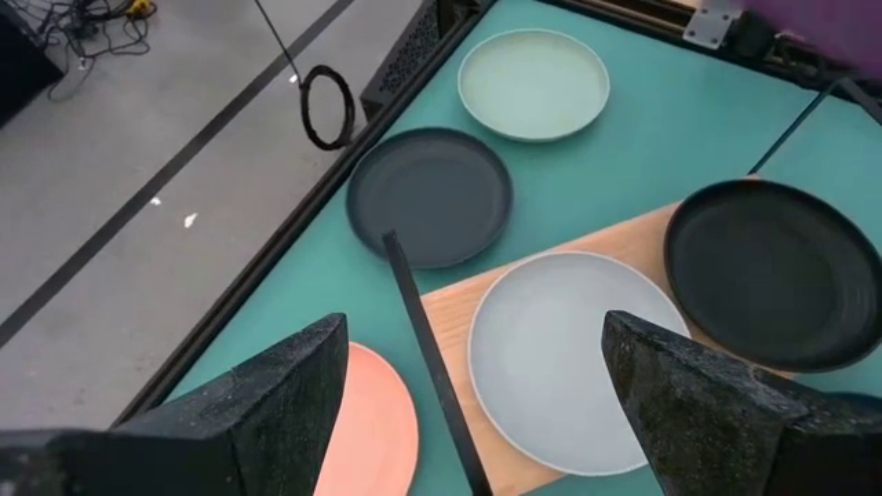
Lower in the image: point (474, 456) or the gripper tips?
point (474, 456)
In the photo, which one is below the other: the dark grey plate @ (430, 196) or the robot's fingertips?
the robot's fingertips
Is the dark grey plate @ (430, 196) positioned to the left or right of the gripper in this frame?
left
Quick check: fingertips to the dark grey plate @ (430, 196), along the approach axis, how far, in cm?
about 43.4cm
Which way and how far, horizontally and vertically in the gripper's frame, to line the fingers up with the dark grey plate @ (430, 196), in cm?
left 2.9cm; down 6.6cm
